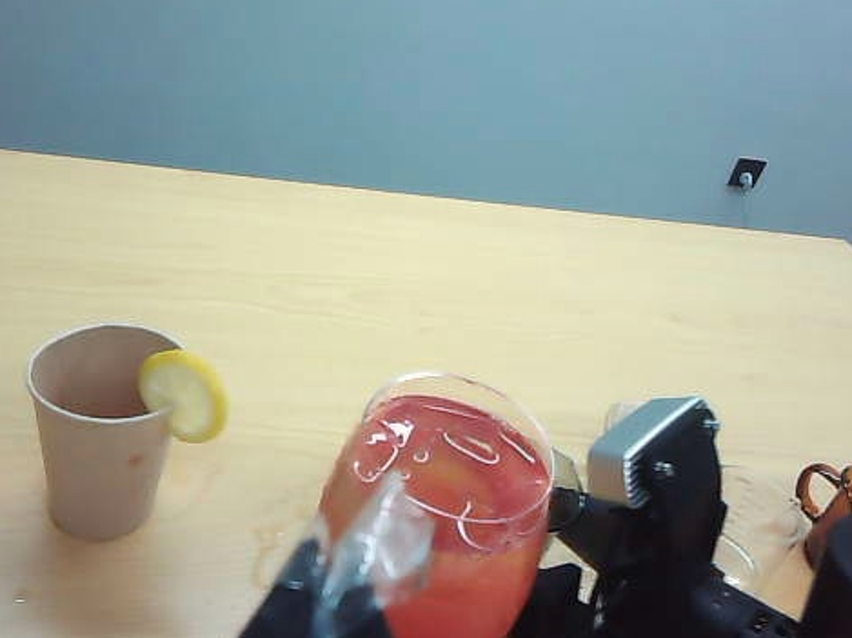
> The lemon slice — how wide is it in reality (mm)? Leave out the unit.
48
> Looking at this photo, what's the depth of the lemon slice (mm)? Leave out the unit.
391
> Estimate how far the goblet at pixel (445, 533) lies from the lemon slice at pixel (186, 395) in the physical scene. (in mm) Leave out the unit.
186
